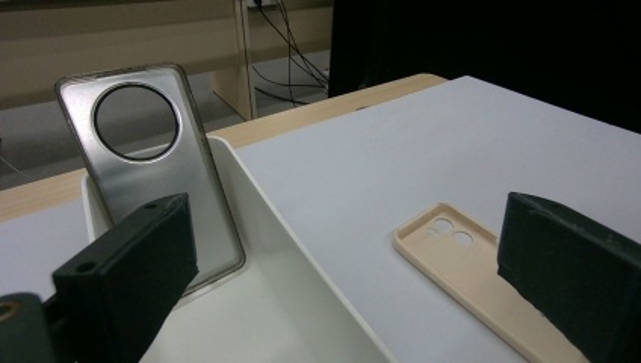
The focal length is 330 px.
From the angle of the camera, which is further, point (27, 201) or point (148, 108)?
point (148, 108)

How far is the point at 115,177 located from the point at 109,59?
141.9cm

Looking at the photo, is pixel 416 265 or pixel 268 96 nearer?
pixel 416 265

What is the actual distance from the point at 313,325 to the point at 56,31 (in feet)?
5.020

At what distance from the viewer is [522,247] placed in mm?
82

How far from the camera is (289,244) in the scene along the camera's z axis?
18.5 cm

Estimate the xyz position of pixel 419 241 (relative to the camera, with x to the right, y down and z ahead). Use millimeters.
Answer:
(92, 55, 297)

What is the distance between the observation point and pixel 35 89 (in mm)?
1256

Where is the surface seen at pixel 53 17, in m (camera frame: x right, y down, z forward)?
(-0.959, -0.592, 1.175)

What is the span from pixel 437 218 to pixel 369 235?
7.3 centimetres

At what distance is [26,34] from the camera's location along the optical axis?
1.160 m

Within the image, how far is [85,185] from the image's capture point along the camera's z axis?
0.667 ft

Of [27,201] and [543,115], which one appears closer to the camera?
[27,201]

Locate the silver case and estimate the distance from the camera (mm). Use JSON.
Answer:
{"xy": [147, 159], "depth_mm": 227}

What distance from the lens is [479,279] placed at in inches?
10.46

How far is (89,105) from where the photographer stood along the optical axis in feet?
0.680

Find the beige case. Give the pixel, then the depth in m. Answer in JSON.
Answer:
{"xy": [467, 256], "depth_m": 0.285}

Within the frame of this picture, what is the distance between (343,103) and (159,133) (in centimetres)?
148.4

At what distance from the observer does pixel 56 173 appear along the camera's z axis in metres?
1.481
